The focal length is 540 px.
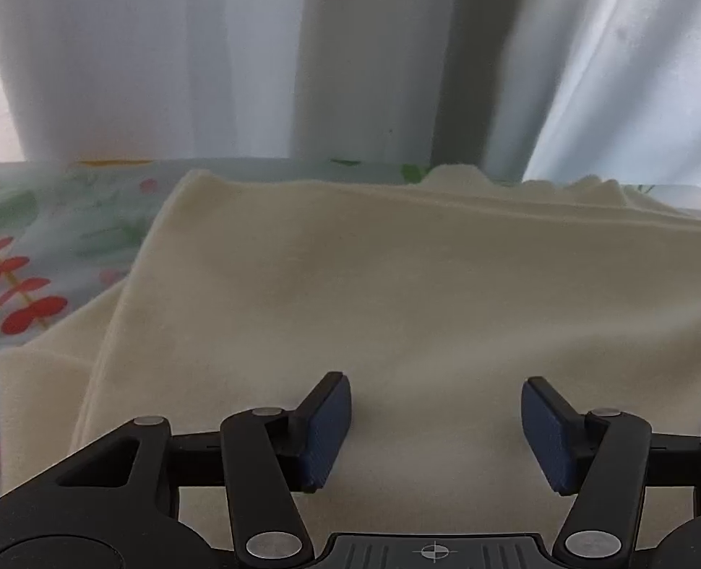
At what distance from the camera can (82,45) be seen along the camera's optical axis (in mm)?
247

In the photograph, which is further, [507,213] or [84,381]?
[507,213]

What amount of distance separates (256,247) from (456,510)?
0.422 feet

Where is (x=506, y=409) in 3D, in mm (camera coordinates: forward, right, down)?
(167, 50, 41)

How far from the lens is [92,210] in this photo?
0.244 m

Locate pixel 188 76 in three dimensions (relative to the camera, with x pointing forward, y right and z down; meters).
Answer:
(0.280, -0.094, -0.114)

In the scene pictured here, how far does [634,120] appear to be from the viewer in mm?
294

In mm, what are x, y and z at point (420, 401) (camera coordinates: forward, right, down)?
(172, 22, 38)

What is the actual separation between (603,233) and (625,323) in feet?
0.190

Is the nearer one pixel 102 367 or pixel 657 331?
pixel 102 367

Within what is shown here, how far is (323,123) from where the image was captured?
0.933 feet

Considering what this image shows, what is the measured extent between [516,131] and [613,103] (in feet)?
0.211

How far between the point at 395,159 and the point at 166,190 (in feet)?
0.431

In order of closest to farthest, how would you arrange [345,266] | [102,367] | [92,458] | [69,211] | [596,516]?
[596,516] → [92,458] → [102,367] → [345,266] → [69,211]

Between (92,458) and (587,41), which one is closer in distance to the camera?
(92,458)

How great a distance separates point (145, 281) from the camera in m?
0.196

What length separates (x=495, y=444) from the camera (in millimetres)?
158

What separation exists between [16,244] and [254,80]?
15.3cm

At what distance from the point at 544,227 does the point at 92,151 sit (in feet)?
0.851

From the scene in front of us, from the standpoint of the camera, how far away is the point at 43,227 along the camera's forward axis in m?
0.234

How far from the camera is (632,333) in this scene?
0.630 feet

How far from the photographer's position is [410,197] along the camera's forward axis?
24.2 cm

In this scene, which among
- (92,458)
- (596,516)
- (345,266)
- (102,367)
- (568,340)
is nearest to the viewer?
(596,516)
